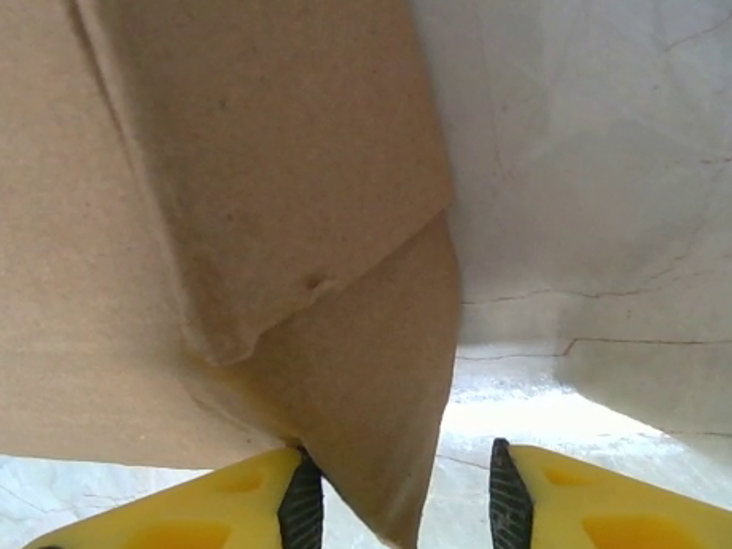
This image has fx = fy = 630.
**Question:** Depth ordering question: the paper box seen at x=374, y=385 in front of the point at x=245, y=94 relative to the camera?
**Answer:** no

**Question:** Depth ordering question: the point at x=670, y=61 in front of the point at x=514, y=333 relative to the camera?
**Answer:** yes

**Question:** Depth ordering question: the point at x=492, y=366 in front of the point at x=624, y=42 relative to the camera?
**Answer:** no

